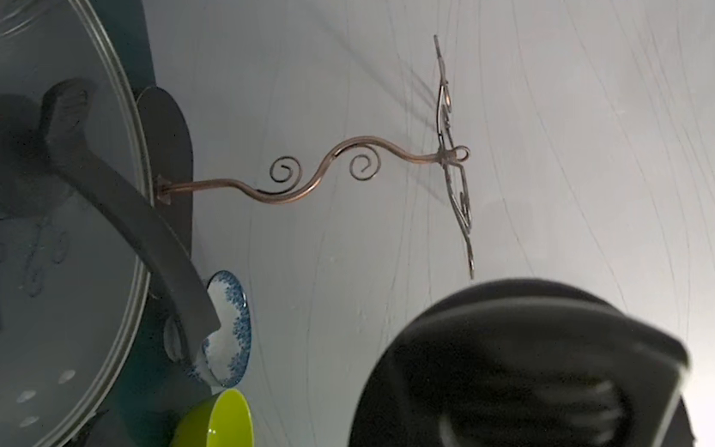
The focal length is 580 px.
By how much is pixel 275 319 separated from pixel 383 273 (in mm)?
142

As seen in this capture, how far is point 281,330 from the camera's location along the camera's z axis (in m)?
0.80

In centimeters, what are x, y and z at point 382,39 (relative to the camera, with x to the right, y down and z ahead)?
(3.5, -21.7, 72.9)

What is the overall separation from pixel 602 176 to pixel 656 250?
0.12 m

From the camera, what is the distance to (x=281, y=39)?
74.6 cm

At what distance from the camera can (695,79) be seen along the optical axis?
67.8 centimetres

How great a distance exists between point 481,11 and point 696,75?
11.92 inches

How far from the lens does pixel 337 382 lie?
2.613ft

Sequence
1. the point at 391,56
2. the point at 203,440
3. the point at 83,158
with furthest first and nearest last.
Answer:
the point at 391,56 → the point at 203,440 → the point at 83,158

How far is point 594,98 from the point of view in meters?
0.70

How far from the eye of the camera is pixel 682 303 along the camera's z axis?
0.71 meters

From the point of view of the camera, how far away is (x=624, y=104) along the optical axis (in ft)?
2.29

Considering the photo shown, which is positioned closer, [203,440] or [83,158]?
[83,158]

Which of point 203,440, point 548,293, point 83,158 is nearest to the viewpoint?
point 548,293

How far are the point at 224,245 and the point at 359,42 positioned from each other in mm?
287

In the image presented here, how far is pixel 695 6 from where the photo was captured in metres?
0.67

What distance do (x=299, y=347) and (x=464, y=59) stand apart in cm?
40.3

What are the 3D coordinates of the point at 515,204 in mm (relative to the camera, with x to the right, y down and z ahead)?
(207, -23, 732)

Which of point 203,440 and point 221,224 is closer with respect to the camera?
point 203,440

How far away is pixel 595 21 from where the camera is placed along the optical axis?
68.9cm

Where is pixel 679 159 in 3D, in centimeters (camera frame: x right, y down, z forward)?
(43.1, -8.0, 69.4)

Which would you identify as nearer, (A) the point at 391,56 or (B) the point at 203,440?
(B) the point at 203,440

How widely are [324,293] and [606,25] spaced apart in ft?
1.61
